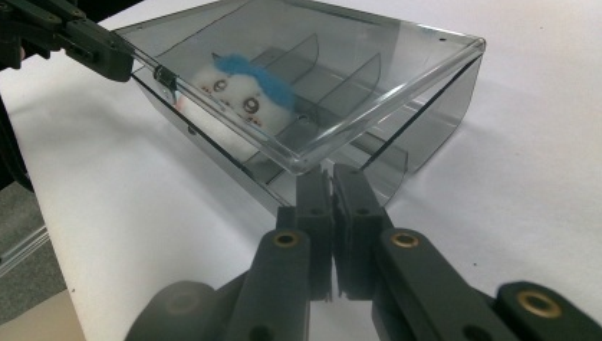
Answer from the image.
How far away does the small plush toy located at [243, 88] sit from the point where this was shot? (in cm) -> 17.0
Please report the distance between the lens and the surface at [49, 251]. (in cm) -> 110.5
Has the surface at [183, 219] got more than 7cm of space between it and the camera? -> Yes
Depth-wise, the surface at [131, 200] or the surface at [410, 187]: which comes first? -> surface at [410, 187]
Is the surface at [519, 56] or is the surface at [466, 212] the farther one from the camera? -> surface at [519, 56]
